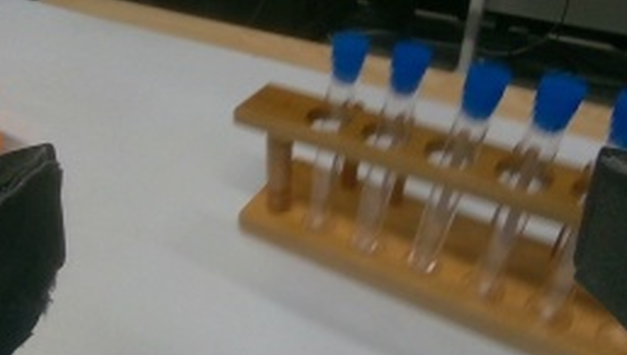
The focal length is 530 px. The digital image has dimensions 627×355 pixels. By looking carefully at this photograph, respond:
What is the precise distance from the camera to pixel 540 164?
23.1cm

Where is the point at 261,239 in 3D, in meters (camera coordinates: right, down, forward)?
(-0.031, 0.036, 0.312)

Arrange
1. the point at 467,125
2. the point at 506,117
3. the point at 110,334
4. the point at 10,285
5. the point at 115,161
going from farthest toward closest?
the point at 506,117 > the point at 115,161 > the point at 110,334 > the point at 467,125 > the point at 10,285

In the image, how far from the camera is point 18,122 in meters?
0.405

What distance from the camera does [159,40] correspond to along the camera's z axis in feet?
1.772

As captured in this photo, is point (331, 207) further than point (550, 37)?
No

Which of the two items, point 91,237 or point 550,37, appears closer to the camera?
point 91,237

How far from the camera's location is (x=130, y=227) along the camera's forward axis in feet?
1.040

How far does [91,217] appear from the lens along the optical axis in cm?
32.2

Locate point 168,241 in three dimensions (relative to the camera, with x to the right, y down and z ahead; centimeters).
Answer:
(-8.6, 3.8, 30.8)

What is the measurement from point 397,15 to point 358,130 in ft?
5.520

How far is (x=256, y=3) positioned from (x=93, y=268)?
1470 mm

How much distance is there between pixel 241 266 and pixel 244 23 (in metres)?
1.505

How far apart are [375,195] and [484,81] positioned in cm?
8.3

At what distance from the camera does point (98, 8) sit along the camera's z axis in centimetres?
66.6

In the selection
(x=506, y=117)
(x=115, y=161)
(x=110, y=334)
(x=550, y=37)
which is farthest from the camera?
(x=550, y=37)

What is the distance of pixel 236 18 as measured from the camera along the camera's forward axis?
5.513 ft

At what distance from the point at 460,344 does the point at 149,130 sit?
0.267 m

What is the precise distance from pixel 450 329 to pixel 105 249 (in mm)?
192

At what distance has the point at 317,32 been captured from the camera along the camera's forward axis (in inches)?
78.38

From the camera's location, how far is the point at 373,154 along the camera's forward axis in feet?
0.792

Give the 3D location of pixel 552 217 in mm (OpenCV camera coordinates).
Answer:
(93, 15, 218)

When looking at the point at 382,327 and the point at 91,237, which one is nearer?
the point at 382,327
